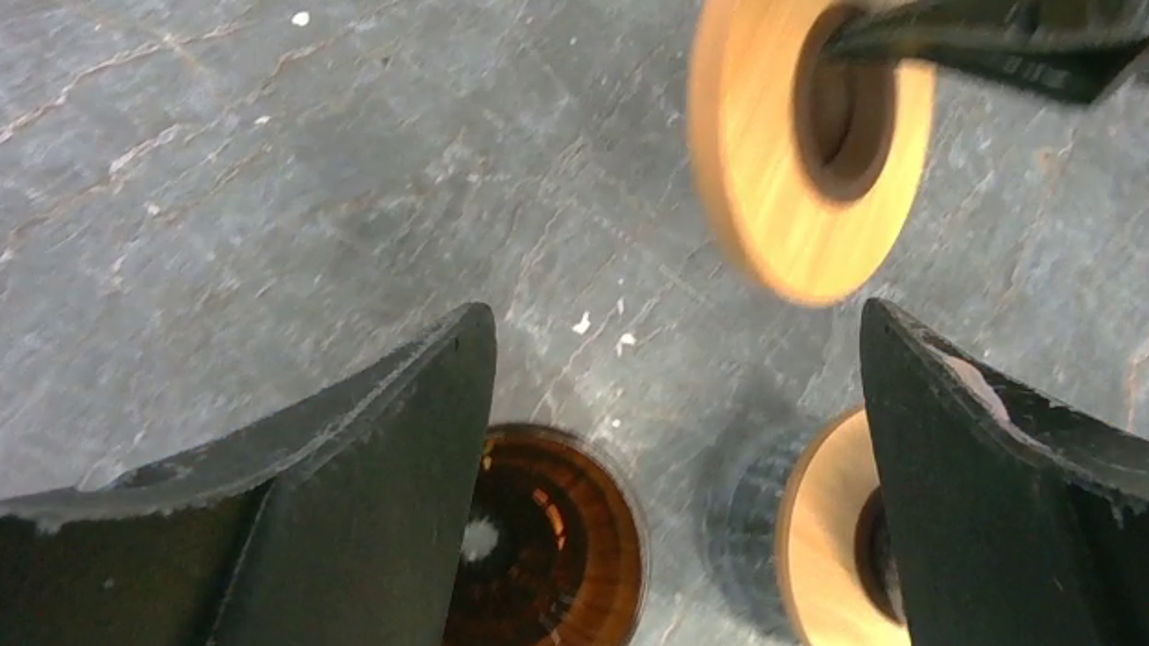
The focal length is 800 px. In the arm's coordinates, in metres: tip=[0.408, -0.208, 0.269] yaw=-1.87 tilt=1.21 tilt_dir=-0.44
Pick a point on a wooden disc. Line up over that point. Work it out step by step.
Wooden disc: at (810, 130)
Going straight down, the gripper lands at: (485, 407)
Gap right in the picture ≈ 0.057 m
Gap up in the picture ≈ 0.064 m
Picture right, in the arm's axes = (cos(yaw), sin(yaw)) = (cos(-1.87), sin(-1.87)) = (-0.295, -0.956)
Picture up, in the arm's axes = (-sin(yaw), cos(yaw)) = (0.956, -0.295)
Move = gap right × picture right + gap up × picture up = 0.057 × (-0.295, -0.956) + 0.064 × (0.956, -0.295) = (0.044, -0.073) m
Goal = tip + move = (0.408, -0.208) + (0.044, -0.073) = (0.452, -0.281) m
Length of the move = √(0.044² + (-0.073)²) = 0.085 m
Lined up already (within 0.02 m)? 0.085 ≥ 0.02, so no
